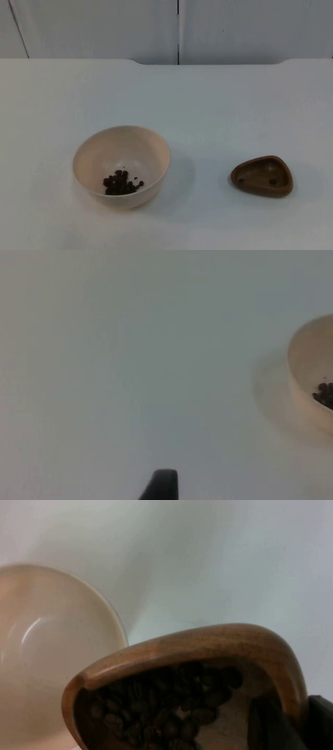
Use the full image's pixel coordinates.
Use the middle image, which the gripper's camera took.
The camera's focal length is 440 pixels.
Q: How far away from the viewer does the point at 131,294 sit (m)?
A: It's roughly 0.616 meters from the lens.
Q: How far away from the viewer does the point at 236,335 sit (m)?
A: It's roughly 0.554 meters from the lens.
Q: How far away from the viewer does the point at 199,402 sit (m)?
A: It's roughly 0.487 meters from the lens.
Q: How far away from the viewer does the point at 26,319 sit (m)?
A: It's roughly 0.591 meters from the lens.
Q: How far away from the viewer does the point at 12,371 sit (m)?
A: It's roughly 0.530 meters from the lens.
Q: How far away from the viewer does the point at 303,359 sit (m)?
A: It's roughly 0.494 meters from the lens.
